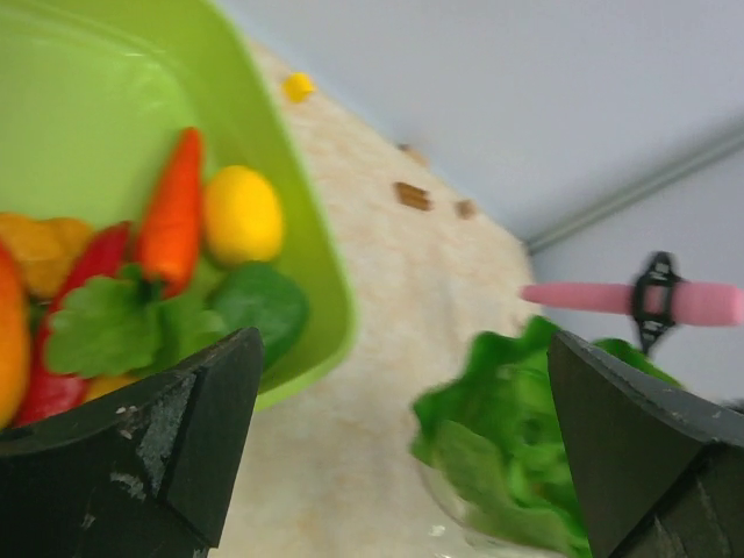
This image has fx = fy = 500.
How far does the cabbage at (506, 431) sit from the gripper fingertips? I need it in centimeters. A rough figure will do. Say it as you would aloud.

six centimetres

